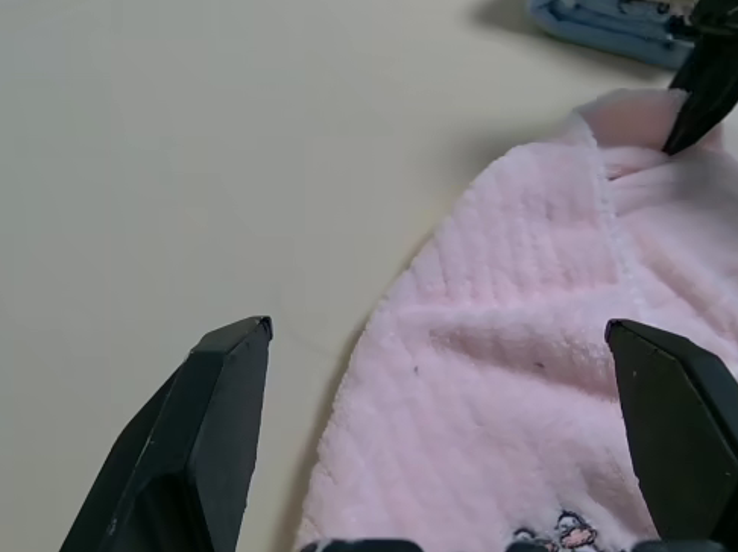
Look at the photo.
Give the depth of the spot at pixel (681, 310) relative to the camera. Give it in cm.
The spot at pixel (681, 310) sits about 29.0 cm away.
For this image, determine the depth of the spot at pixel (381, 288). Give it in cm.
The depth is 28.1 cm.
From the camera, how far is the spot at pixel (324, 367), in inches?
Estimated at 9.8 in.
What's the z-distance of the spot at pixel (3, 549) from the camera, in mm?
The camera is 191 mm from the spot at pixel (3, 549).
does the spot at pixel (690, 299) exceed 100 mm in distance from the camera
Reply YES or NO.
YES
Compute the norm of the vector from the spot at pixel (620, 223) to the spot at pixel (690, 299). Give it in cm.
Roughly 5.5 cm.
